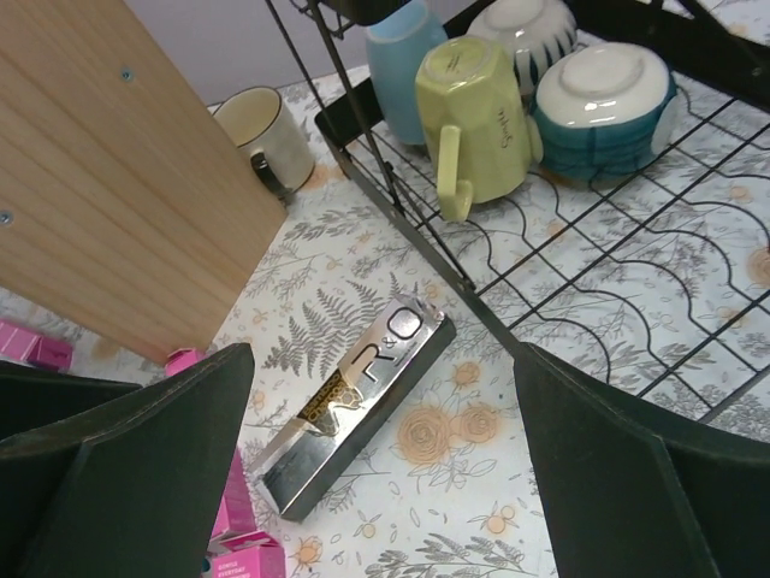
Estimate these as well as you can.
Prompt: Does a tool sliding straight from the cream mug at (255,117) to the yellow-green mug at (469,99) move toward the image's right edge?
Response: yes

Prompt: Turning the camera which way, left or right, would fail to move the cream mug at (255,117) toward the centre of the frame?
Response: right

Prompt: Which way does the bowl at (605,102) travel if it's shoved outward, away from the photo's middle, right or left?
Response: right

Prompt: From which side should air be blown at the pink carton at (236,514) to move it away from the photo's middle, right or left?
Response: right

